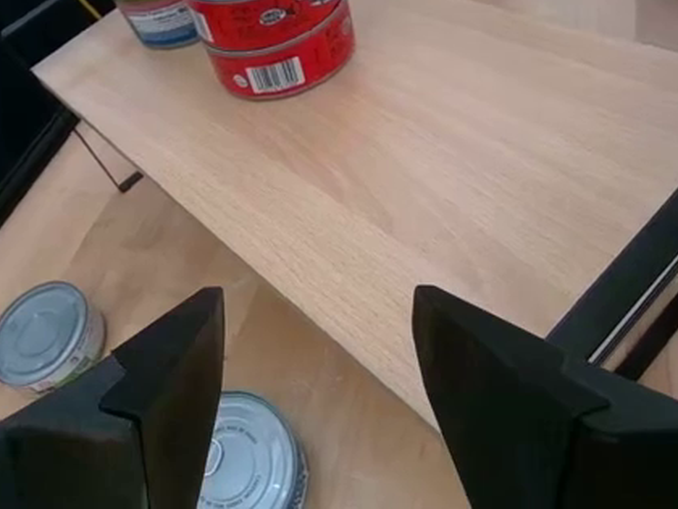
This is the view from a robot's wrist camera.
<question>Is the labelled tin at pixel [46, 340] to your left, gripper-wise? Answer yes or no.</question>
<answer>yes</answer>
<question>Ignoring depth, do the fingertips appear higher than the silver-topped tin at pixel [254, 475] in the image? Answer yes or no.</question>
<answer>yes</answer>
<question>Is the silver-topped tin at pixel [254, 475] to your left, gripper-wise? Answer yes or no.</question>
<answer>yes</answer>
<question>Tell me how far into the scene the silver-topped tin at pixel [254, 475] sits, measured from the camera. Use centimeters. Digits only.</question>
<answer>29.4</answer>
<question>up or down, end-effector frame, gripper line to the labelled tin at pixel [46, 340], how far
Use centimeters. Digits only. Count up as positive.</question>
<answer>-16.4</answer>
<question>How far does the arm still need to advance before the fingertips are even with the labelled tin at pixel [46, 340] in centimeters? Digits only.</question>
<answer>24.5</answer>
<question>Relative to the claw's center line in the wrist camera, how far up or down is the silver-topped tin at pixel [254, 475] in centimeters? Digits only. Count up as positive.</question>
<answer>-17.9</answer>
